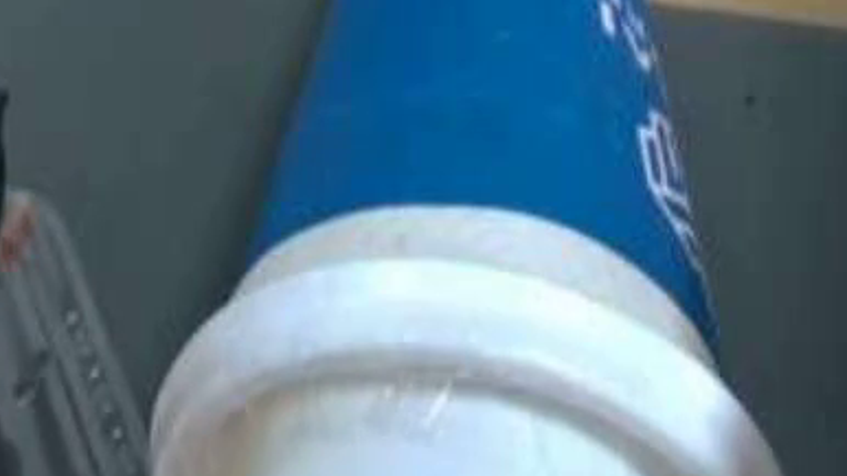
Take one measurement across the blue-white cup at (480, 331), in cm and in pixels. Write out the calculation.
True size ≈ 8.4 cm
Endpoints: (154, 424), (703, 269)
Size in pixels = √((703 − 154)² + (424 − 269)²) = 570 px
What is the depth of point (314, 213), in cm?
15.7
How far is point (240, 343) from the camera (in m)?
0.14
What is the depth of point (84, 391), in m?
0.22
